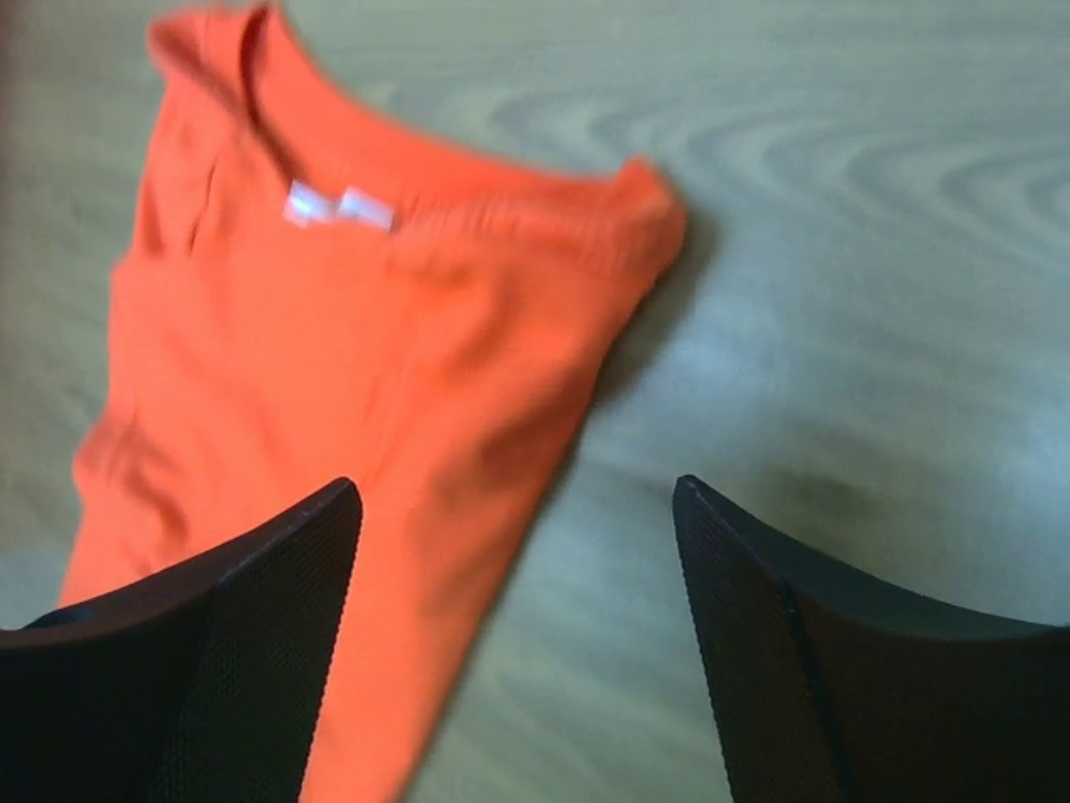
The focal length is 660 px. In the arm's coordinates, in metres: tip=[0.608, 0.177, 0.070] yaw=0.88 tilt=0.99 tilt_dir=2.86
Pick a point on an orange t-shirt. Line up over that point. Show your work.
Orange t-shirt: at (407, 335)
Spot straight below the gripper: (603, 472)
Offset right in the image ~ -0.063 m
Offset up in the image ~ 0.042 m
Image right, in the arm's axes = (cos(yaw), sin(yaw)) = (cos(0.88), sin(0.88)) = (0.637, 0.771)
Image up, in the arm's axes = (-sin(yaw), cos(yaw)) = (-0.771, 0.637)
Move = offset right * image right + offset up * image up = -0.063 * (0.637, 0.771) + 0.042 * (-0.771, 0.637) = (-0.073, -0.022) m
Goal = tip + move = (0.608, 0.177) + (-0.073, -0.022) = (0.535, 0.155) m
Distance to move = sqrt((-0.073)**2 + (-0.022)**2) = 0.076 m
Already lined up (within 0.02 m)? 0.076 >= 0.02, so no
